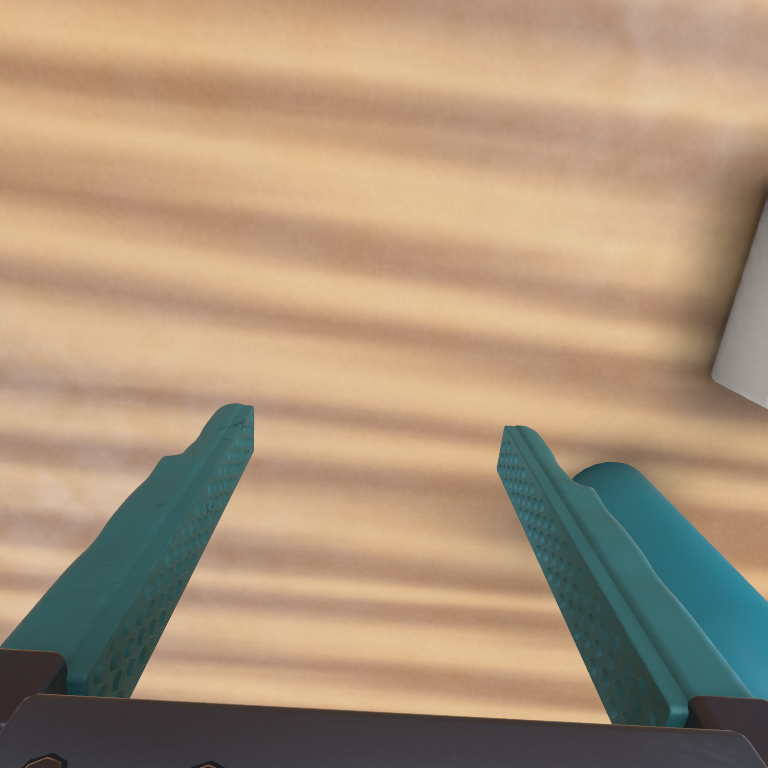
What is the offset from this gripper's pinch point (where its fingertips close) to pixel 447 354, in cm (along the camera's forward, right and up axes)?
(13.5, 4.0, 3.5)

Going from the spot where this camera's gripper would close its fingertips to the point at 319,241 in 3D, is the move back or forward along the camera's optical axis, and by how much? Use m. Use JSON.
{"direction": "forward", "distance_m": 0.113}

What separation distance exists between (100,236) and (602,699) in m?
0.304

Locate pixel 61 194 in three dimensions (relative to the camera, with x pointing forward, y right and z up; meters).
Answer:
(0.271, -0.173, 0.101)

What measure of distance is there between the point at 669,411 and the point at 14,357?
1.309 ft

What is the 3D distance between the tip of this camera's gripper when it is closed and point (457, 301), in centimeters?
14.7

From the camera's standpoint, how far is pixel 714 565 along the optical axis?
23.3 cm

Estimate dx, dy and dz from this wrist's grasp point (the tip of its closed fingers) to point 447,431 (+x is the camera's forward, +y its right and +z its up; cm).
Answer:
(15.1, 4.2, -1.2)

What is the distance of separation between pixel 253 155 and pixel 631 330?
0.767 feet

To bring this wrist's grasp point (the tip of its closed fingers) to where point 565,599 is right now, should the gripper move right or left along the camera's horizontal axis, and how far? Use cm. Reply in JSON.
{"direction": "right", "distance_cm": 4.1}

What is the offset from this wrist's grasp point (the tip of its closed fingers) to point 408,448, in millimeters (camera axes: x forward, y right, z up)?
(155, 17, -23)

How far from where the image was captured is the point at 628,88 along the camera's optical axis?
0.841 feet

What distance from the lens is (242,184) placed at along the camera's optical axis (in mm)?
270

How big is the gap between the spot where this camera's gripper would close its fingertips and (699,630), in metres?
0.101

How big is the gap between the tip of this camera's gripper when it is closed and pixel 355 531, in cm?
19.4

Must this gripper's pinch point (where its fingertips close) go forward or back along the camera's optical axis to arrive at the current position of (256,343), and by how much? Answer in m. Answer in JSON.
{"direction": "forward", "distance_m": 0.132}

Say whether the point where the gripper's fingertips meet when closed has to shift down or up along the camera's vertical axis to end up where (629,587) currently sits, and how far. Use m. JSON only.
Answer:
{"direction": "down", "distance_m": 0.020}

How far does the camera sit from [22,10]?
0.244m

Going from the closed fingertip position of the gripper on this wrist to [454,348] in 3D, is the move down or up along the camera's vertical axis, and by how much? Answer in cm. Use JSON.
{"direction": "up", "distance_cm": 3.9}

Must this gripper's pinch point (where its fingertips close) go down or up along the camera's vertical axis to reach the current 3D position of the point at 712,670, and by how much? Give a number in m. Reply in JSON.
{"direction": "down", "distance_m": 0.026}
